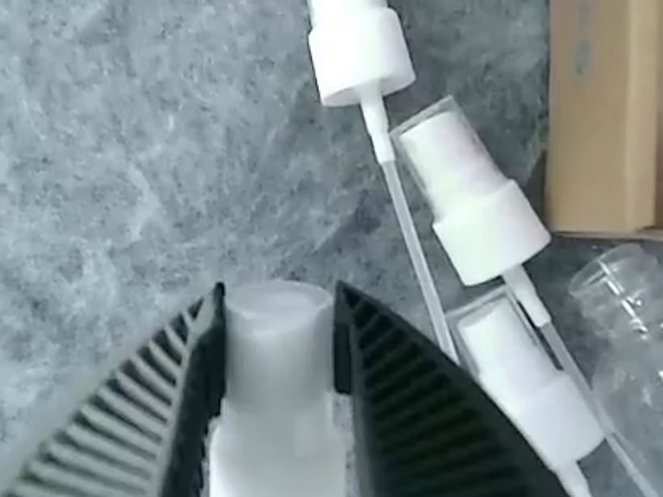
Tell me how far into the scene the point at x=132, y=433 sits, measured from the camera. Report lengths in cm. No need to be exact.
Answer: Its depth is about 10 centimeters.
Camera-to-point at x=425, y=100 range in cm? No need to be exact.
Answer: It's about 17 centimeters away.
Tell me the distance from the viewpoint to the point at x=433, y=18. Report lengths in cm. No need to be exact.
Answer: Somewhere near 17 centimeters.
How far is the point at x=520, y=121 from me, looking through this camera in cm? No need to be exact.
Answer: The depth is 17 centimeters.
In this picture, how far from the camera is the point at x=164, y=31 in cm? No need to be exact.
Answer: I'd say 18 centimeters.
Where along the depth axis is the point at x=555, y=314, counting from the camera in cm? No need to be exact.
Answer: About 18 centimeters from the camera.
